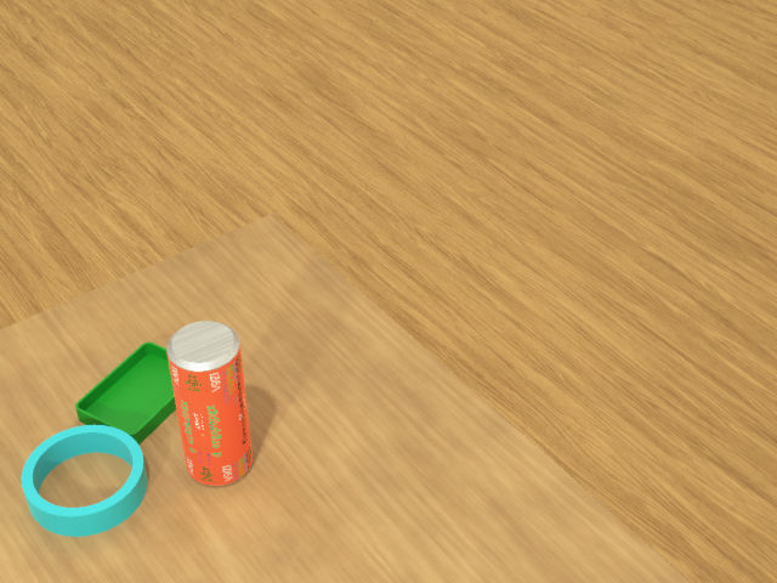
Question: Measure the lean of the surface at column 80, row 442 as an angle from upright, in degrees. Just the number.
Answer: 0

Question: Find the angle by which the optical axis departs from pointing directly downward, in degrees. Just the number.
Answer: 50

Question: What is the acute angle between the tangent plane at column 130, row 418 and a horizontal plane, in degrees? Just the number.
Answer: 0

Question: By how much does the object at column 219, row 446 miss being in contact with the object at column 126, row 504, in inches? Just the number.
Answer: 1.2

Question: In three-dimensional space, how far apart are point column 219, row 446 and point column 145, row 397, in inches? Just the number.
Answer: 5.2

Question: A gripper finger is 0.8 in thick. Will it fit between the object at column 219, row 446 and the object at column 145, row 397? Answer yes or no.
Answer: yes

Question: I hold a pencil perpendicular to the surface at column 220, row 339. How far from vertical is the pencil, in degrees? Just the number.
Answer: 0

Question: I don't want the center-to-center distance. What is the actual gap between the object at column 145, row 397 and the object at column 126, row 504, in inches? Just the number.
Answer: 0.2

